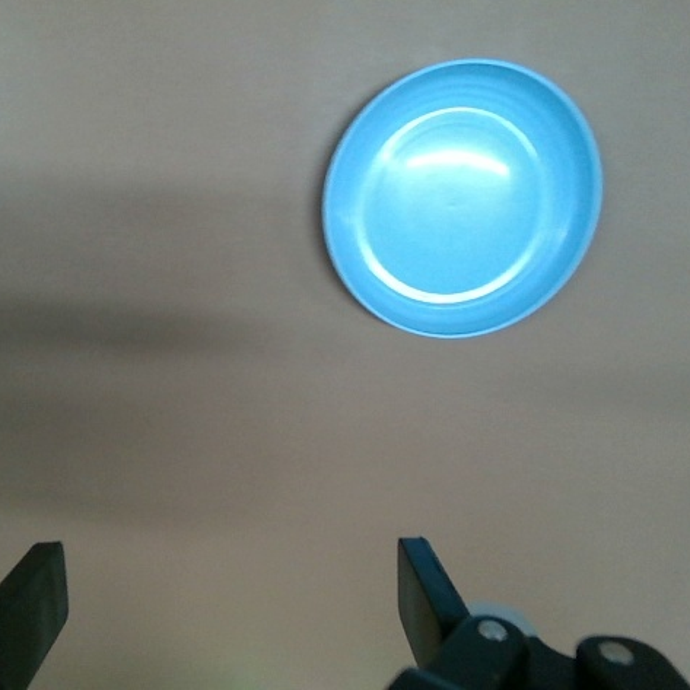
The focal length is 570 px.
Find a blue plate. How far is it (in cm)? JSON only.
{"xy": [463, 197], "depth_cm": 42.4}
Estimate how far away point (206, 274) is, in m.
0.453
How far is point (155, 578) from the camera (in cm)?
54.6
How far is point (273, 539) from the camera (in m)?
0.527
